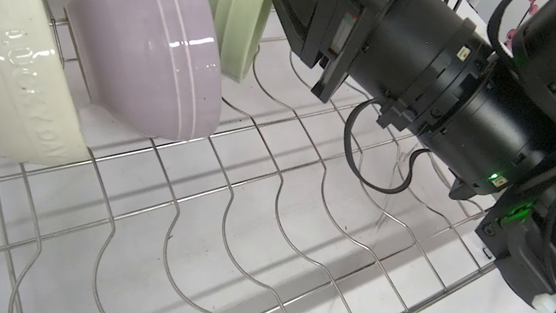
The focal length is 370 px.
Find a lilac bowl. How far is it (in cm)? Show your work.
Position in the image: (138, 9)
Opposite edges: (79, 57), (213, 21)
Span in the image = sqrt((213 - 79)^2 + (57 - 21)^2) = 139 px
Real span ≈ 7.3 cm
Depth = focal length * real span / span in the image = 370 * 7.3 / 139 = 19.4 cm
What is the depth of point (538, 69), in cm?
16.0
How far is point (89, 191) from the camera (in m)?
0.260
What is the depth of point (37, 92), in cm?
16.3
